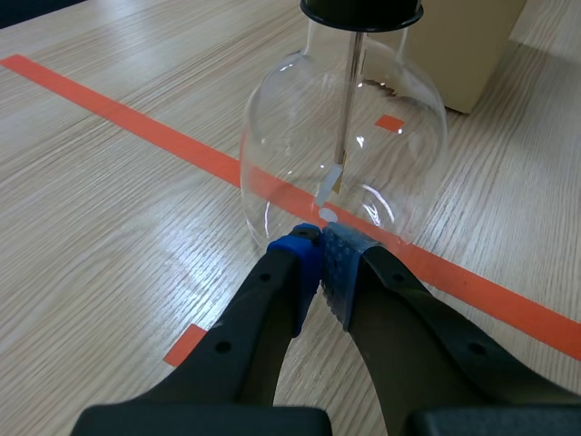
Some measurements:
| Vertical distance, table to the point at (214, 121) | 0.0 cm |
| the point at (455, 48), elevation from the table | 4.5 cm |
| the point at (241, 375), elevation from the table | 9.6 cm |
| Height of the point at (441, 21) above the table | 5.9 cm |
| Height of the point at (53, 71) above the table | 0.0 cm |
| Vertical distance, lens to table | 15.9 cm |
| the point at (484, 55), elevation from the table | 4.6 cm |
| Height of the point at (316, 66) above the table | 9.9 cm |
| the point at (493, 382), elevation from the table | 9.9 cm |
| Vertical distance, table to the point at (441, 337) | 9.4 cm |
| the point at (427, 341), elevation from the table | 9.0 cm |
